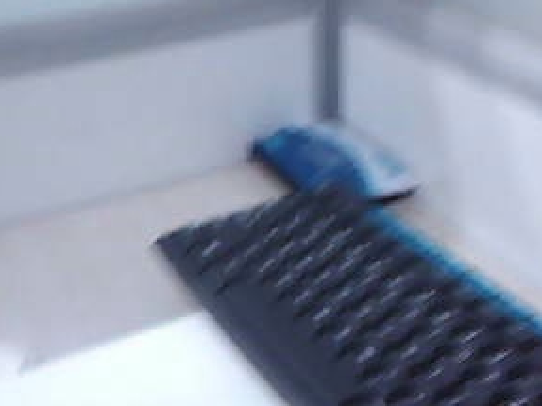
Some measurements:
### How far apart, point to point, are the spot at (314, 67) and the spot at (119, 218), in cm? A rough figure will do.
22 cm

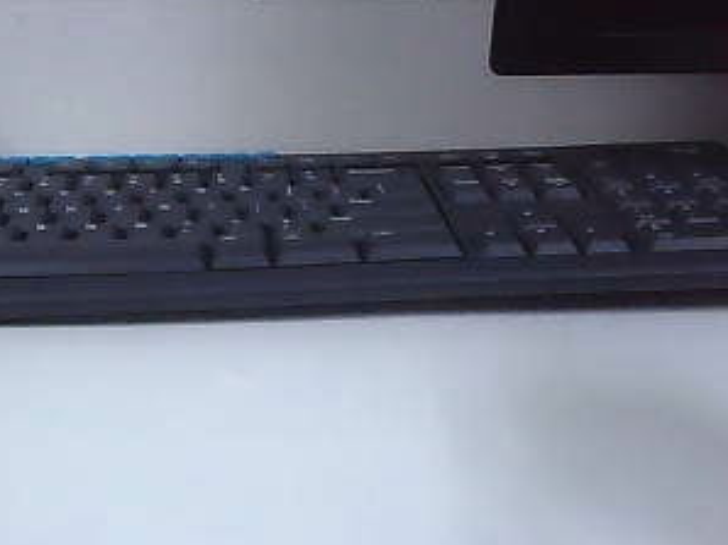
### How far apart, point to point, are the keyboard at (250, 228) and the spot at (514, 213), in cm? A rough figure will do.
11 cm

